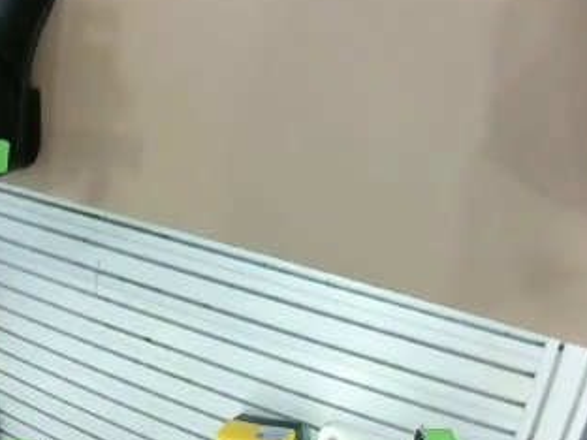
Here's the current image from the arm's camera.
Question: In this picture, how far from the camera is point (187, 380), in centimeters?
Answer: approx. 71.9 centimeters

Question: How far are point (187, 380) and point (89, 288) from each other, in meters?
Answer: approx. 0.155 meters

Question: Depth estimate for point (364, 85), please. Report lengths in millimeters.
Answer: approx. 470 millimeters

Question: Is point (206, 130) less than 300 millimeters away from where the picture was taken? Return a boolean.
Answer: false

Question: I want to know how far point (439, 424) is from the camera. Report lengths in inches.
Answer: approx. 24.4 inches

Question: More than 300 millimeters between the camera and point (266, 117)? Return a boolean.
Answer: true

